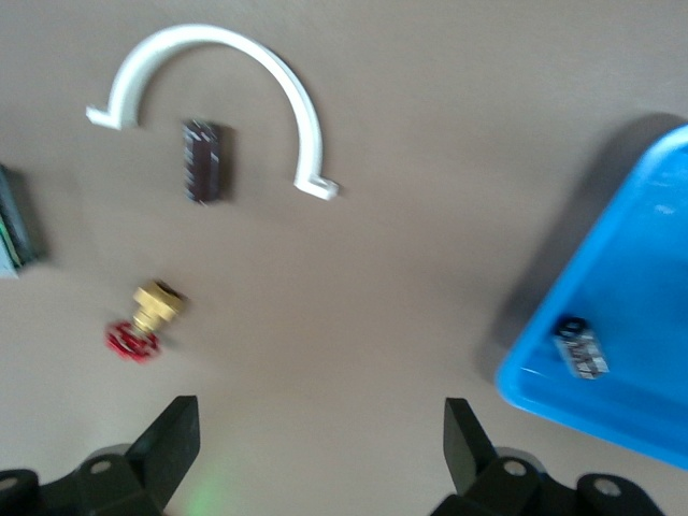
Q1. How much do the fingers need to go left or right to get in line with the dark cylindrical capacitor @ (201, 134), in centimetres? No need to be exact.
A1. 10 left

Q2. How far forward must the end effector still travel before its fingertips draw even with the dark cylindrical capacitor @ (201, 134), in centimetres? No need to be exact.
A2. 17

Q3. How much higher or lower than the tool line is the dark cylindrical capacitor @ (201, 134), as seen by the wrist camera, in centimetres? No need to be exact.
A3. 15 up

